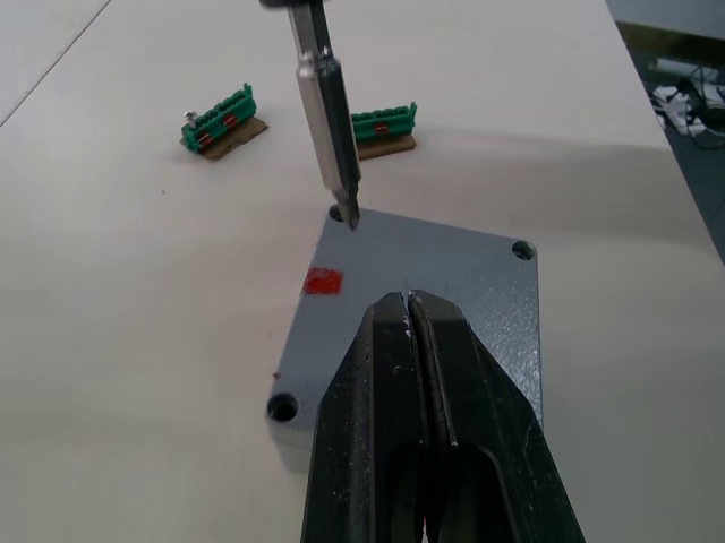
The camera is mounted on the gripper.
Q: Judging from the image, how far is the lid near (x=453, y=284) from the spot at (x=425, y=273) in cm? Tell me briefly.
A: About 0.9 centimeters apart.
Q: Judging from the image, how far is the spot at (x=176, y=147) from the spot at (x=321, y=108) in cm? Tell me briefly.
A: About 16.7 centimeters apart.
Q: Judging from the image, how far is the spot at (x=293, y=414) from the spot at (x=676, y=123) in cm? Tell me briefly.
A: About 145.2 centimeters apart.
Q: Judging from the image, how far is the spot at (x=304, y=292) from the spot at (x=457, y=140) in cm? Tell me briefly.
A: About 16.0 centimeters apart.
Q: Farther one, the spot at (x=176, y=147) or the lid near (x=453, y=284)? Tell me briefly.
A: The spot at (x=176, y=147) is further.
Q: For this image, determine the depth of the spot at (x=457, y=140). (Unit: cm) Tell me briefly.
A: That's 24.7 centimeters.
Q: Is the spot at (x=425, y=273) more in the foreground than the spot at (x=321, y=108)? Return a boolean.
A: false
